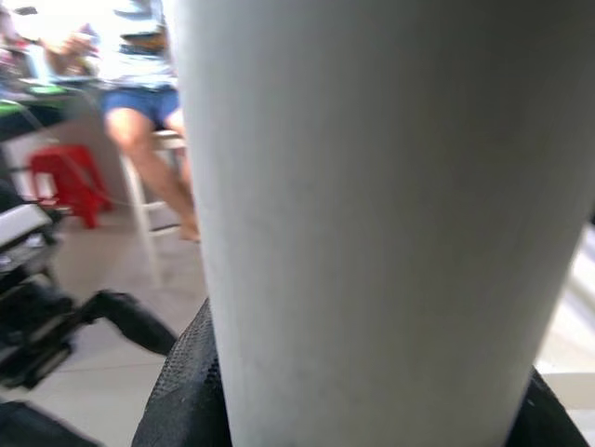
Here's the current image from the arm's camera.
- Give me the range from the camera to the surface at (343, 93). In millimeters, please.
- About 39 millimeters.
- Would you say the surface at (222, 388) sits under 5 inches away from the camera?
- Yes.
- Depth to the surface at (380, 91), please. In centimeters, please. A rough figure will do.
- About 4 centimeters.
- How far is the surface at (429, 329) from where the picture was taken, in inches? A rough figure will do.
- About 2 inches.
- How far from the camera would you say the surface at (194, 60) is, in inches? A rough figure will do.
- About 2 inches.
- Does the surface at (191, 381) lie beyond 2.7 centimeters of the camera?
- Yes.
